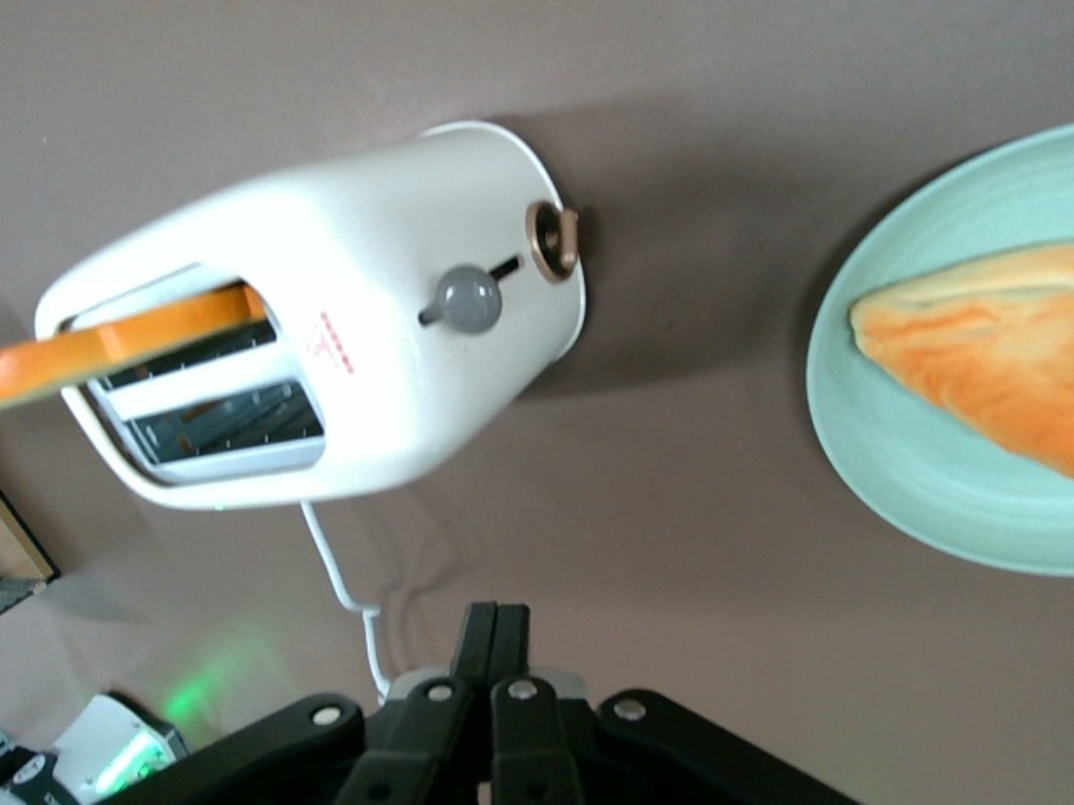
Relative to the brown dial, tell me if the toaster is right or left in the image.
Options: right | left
left

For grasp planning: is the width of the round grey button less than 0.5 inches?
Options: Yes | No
No

